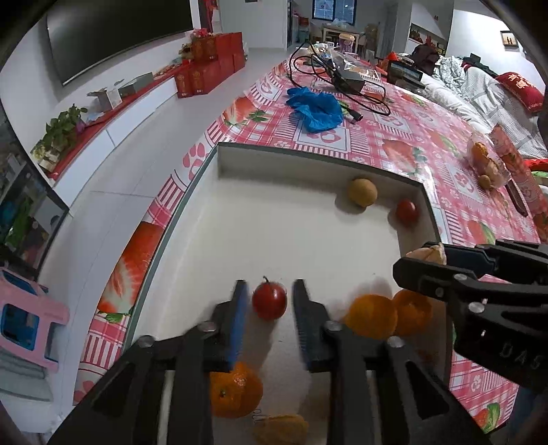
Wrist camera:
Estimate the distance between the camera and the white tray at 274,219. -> 179 mm
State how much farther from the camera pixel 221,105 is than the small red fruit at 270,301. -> 1351 mm
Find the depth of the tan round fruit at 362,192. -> 172 mm
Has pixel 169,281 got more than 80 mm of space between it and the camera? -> Yes
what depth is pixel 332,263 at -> 157 mm
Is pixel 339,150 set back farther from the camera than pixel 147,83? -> No
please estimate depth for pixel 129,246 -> 131 mm
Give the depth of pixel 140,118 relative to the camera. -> 1261 mm
